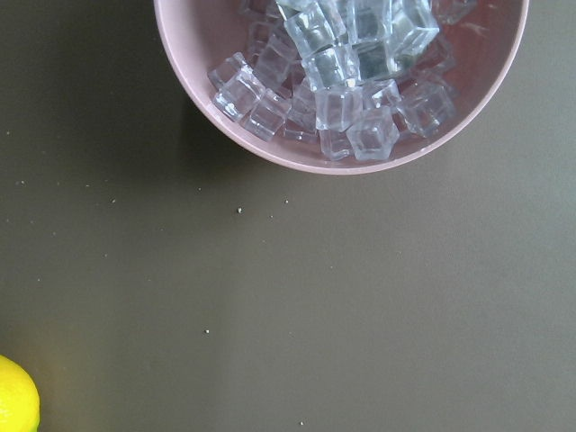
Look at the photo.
camera to point (284,316) distance pls
Answer in a sentence. Answer: Looking through the camera, point (284,316) is about 33.4 cm away.
Give me the depth of point (79,304). Answer in a sentence. Answer: The depth of point (79,304) is 33.5 cm.
Q: distance between point (284,316) and point (458,233)? Answer in a sentence. Answer: The straight-line distance between point (284,316) and point (458,233) is 15.2 cm.
How far is point (42,316) away from point (112,278)? Answer in a sentence. Answer: The 3D distance between point (42,316) and point (112,278) comes to 6.6 cm.
